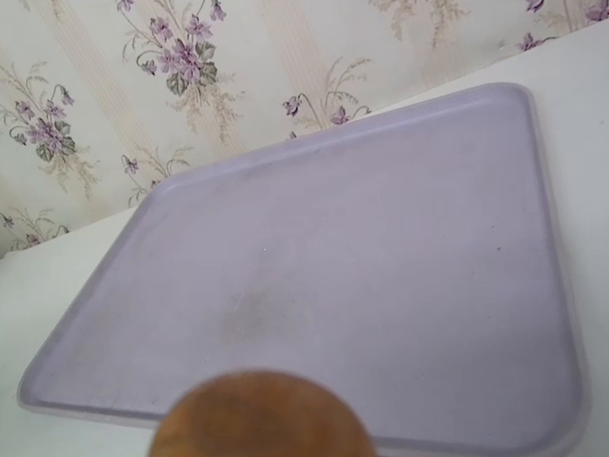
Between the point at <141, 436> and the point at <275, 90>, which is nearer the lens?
point at <141, 436>
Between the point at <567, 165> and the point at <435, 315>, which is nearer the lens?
point at <435, 315>
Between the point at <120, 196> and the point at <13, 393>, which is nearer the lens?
point at <13, 393>
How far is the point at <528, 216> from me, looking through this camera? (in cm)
27.7
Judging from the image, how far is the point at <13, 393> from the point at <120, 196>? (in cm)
26.6
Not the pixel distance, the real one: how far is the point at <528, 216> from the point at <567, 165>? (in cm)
4.6
